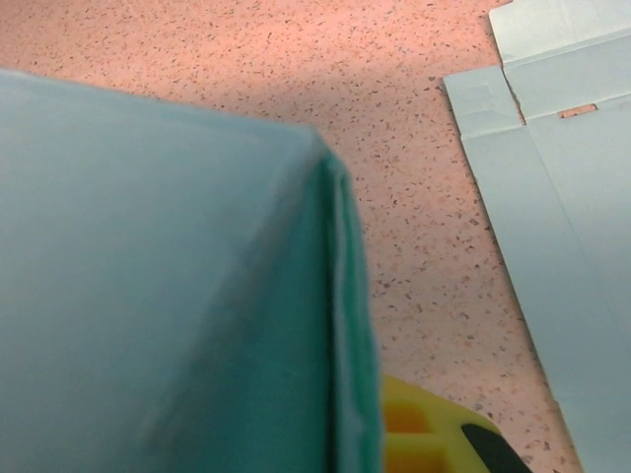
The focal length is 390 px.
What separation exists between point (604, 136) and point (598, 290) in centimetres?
8.8

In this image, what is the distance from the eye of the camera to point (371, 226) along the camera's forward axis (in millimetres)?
224

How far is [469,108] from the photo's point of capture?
230 millimetres

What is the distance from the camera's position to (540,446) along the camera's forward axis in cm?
16.5

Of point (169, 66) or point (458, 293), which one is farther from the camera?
point (169, 66)

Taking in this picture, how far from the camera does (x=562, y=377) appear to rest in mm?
172

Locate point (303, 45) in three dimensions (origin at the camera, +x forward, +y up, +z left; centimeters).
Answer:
(29.4, 14.9, 1.1)

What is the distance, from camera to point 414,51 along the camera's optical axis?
0.264 metres

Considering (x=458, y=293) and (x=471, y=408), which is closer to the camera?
(x=471, y=408)

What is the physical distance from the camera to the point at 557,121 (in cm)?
21.8

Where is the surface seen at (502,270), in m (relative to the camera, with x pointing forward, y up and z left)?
(0.197, -0.015, -0.095)

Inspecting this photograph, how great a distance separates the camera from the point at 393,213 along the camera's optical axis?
0.223 metres

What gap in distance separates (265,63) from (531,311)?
250 mm

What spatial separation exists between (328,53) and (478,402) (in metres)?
0.247

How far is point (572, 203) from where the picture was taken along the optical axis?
0.200 meters

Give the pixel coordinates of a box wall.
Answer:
[168, 286]

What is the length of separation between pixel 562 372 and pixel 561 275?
46mm

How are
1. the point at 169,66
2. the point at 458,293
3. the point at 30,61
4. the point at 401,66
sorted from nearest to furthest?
1. the point at 458,293
2. the point at 401,66
3. the point at 169,66
4. the point at 30,61
